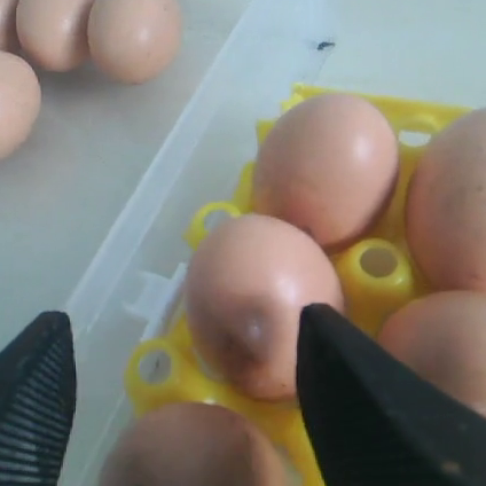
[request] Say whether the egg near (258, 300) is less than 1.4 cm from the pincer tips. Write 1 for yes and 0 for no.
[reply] 0
